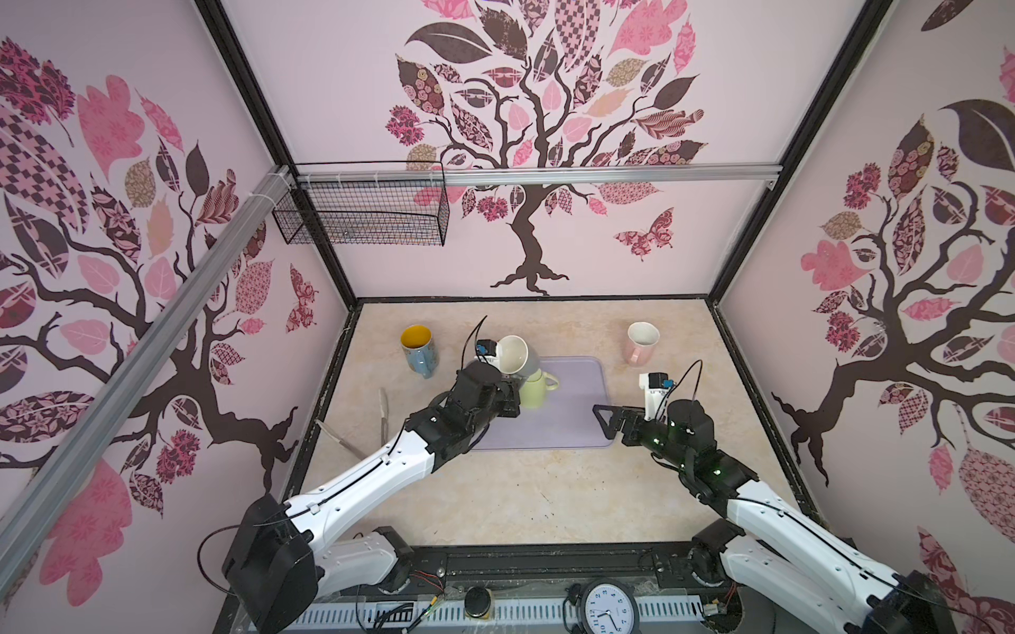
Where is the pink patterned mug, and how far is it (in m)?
(638, 347), 0.987 m
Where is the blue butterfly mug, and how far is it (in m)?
(420, 352), 0.984 m
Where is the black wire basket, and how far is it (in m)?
(369, 203), 0.964 m
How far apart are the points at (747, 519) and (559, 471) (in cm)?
41.9
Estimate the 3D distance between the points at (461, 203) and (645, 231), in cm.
53.4
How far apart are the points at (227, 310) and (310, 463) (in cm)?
39.5
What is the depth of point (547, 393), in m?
0.999
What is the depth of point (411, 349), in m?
0.984
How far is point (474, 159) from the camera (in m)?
0.932
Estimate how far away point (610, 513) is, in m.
0.831
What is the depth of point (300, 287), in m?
1.003
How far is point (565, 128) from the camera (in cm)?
87.7
